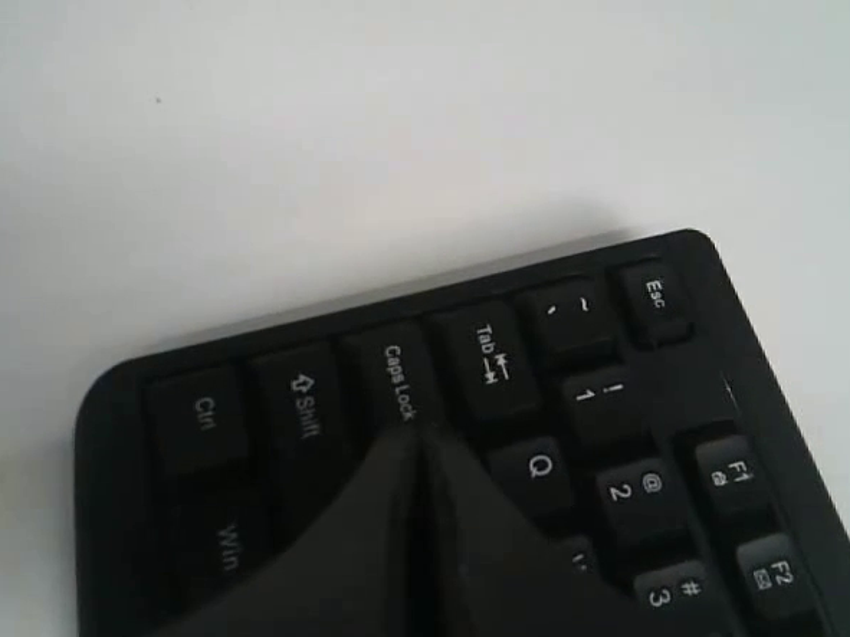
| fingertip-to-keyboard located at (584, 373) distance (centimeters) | 4.6 |
